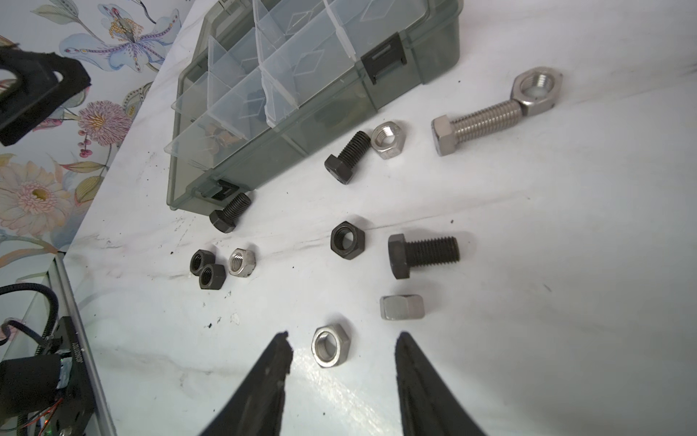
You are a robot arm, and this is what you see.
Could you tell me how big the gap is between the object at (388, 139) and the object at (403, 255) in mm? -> 64 mm
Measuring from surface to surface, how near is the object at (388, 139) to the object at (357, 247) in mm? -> 55 mm
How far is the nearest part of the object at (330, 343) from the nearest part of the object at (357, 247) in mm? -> 42 mm
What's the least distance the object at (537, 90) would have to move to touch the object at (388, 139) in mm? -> 68 mm
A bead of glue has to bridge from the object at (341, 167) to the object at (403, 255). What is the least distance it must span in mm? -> 61 mm
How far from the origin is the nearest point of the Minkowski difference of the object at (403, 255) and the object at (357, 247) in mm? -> 28 mm
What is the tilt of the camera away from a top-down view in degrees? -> 31 deg
